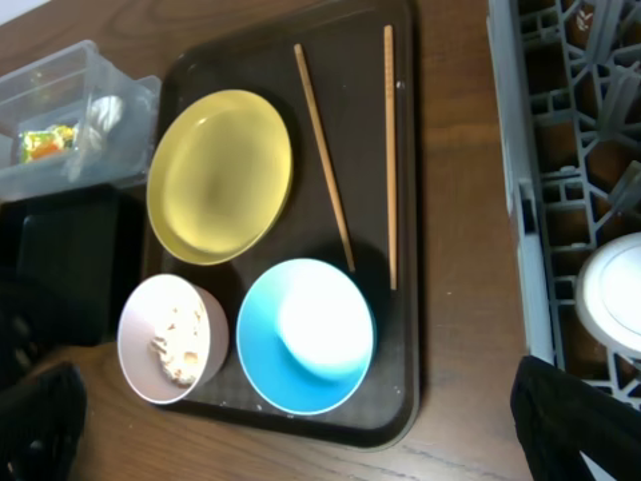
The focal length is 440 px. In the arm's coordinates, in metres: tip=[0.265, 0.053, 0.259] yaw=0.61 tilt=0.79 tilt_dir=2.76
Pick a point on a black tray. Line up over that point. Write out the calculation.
Black tray: pixel (247, 62)
Going straight down, the gripper lands at: (465, 351)
Gap right in the picture ≈ -0.197 m
Gap up in the picture ≈ 0.299 m
Picture right, in the arm's axes = (cos(yaw), sin(yaw)) = (cos(0.61), sin(0.61)) = (0.820, 0.573)
Picture up, in the arm's axes = (-sin(yaw), cos(yaw)) = (-0.573, 0.820)
Move = gap right × picture right + gap up × picture up = -0.197 × (0.820, 0.573) + 0.299 × (-0.573, 0.820) = (-0.333, 0.132) m
Target = tip + move = (0.265, 0.053) + (-0.333, 0.132) = (-0.068, 0.185) m
Distance to move = √((-0.333)² + 0.132²) = 0.358 m
Lined up before moving (within 0.02 m)? 0.358 ≥ 0.02, so no
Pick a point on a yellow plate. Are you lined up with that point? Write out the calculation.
Yellow plate: pixel (221, 166)
Going straight down, the gripper lands at: (465, 351)
Gap right in the picture ≈ -0.228 m
Gap up in the picture ≈ 0.185 m
Picture right, in the arm's axes = (cos(yaw), sin(yaw)) = (cos(0.61), sin(0.61)) = (0.820, 0.573)
Picture up, in the arm's axes = (-sin(yaw), cos(yaw)) = (-0.573, 0.820)
Move = gap right × picture right + gap up × picture up = -0.228 × (0.820, 0.573) + 0.185 × (-0.573, 0.820) = (-0.293, 0.021) m
Target = tip + move = (0.265, 0.053) + (-0.293, 0.021) = (-0.028, 0.074) m
Distance to move = √((-0.293)² + 0.021²) = 0.294 m
Lined up (within 0.02 m)? 0.294 ≥ 0.02, so no
